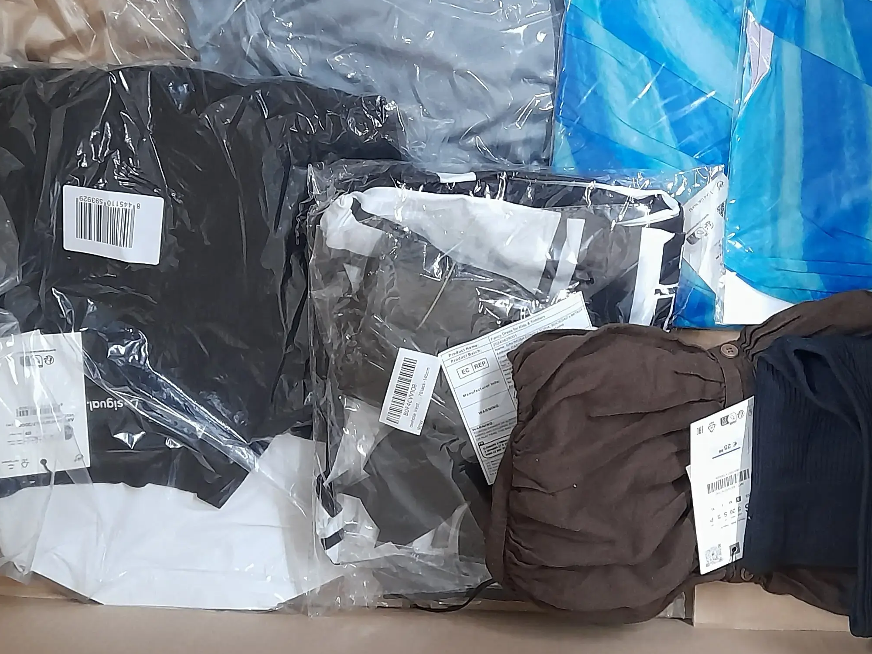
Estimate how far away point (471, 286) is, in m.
0.804
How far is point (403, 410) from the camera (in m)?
0.804
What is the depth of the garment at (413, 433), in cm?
82.3
